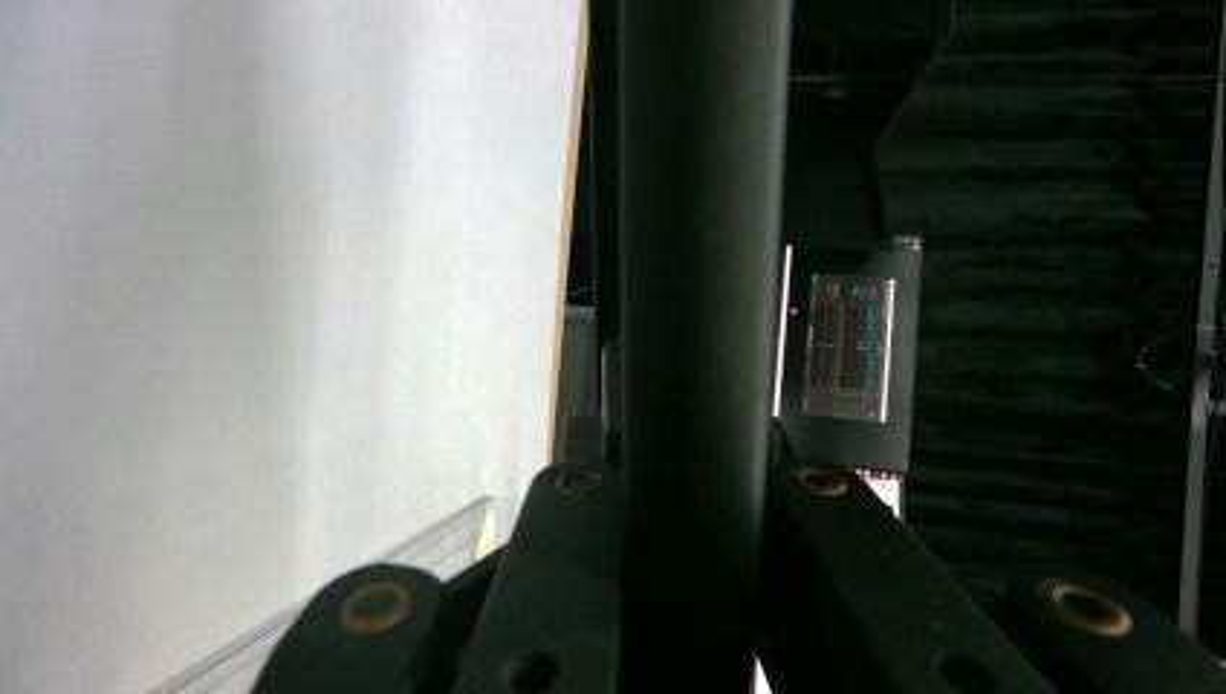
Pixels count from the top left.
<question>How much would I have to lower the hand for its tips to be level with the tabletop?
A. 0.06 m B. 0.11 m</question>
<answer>B</answer>
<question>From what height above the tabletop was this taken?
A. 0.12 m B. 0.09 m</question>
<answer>A</answer>
